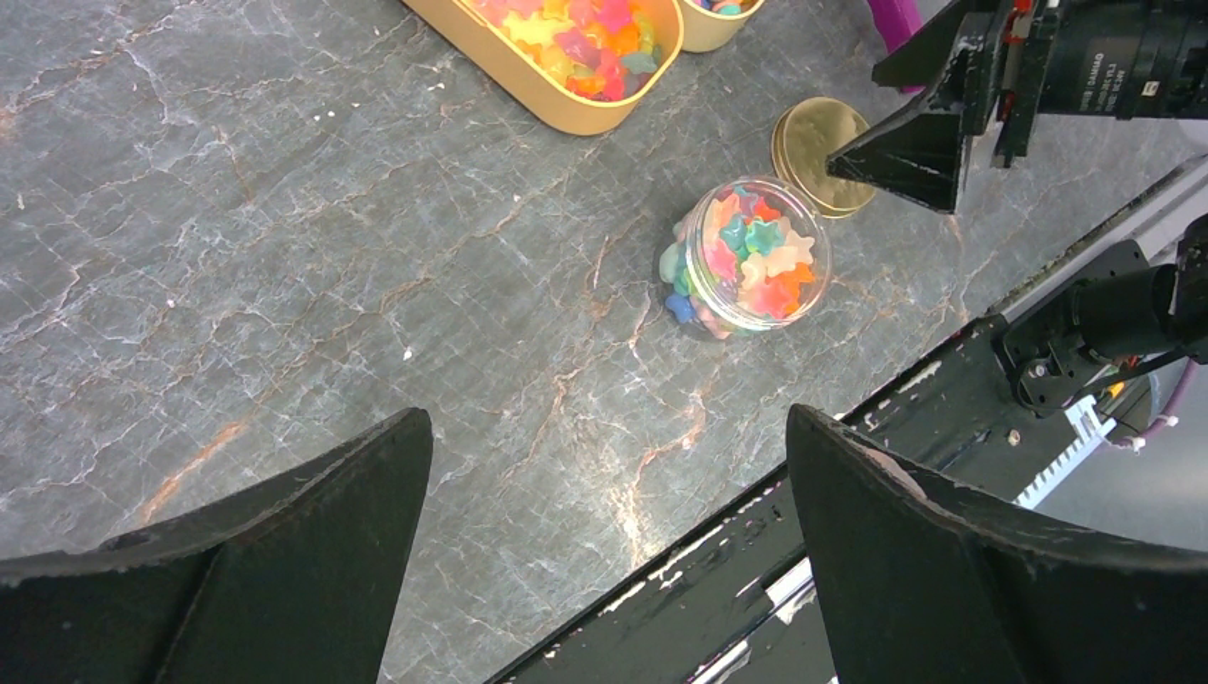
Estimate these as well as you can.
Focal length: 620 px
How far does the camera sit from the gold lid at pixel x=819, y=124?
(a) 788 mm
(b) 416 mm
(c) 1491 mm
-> b
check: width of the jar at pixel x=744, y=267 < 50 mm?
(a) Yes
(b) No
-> b
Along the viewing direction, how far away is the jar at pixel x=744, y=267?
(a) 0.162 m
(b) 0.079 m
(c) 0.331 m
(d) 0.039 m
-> c
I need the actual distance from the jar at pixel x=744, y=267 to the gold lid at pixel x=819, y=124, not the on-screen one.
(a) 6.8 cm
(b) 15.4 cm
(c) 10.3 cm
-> b
